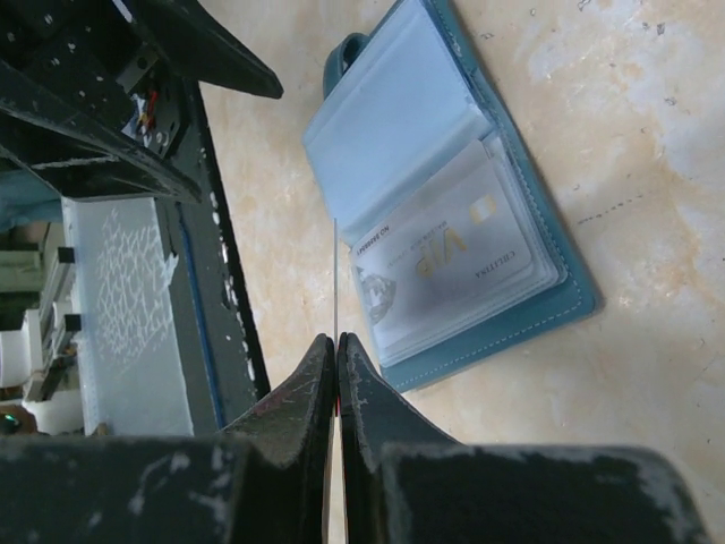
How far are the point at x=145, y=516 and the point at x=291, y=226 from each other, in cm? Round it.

28

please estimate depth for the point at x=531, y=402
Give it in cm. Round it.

18

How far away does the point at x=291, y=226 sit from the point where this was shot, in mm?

304

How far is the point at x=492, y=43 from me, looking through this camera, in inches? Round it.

8

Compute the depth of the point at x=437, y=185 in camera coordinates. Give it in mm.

200

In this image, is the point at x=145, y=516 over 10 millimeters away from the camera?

yes

